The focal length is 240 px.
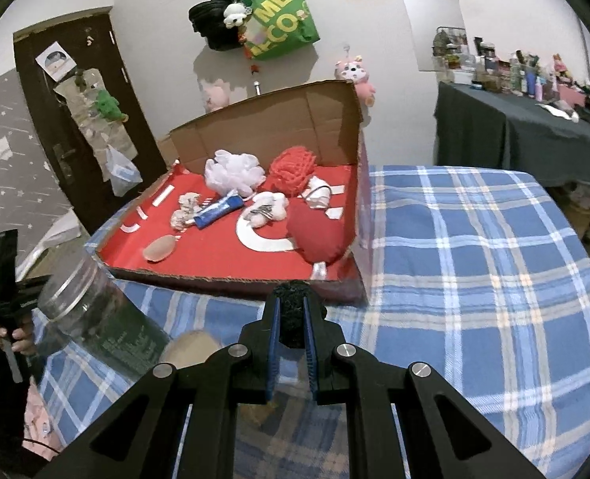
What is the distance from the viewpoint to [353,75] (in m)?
0.890

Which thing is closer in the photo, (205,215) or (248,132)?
(205,215)

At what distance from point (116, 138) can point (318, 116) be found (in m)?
1.475

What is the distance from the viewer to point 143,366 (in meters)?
0.136

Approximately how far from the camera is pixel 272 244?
267 millimetres

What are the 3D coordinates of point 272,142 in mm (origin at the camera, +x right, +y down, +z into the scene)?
(-36, -158, 376)

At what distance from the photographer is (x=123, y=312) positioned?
13.1 centimetres

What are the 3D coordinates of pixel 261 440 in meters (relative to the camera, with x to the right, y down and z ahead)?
(-0.021, 0.132, 0.119)

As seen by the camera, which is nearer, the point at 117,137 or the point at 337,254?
the point at 337,254

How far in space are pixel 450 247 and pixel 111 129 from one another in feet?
5.582

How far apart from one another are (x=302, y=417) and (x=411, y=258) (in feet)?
0.523

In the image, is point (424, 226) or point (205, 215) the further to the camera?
point (205, 215)

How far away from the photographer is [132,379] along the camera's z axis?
0.136 metres

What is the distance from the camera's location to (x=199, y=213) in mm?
330

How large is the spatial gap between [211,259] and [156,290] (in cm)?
7.5

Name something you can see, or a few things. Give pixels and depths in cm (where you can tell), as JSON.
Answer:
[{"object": "small black fuzzy ball", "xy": [291, 310], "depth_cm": 11.8}, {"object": "red mesh pouf", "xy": [293, 168]}, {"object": "red floor", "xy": [220, 253], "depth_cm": 28.0}, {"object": "white mesh pouf", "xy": [234, 175]}, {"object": "red cushion", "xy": [316, 234], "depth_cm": 21.8}]

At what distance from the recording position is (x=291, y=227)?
0.245m

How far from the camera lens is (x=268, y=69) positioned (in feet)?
3.392
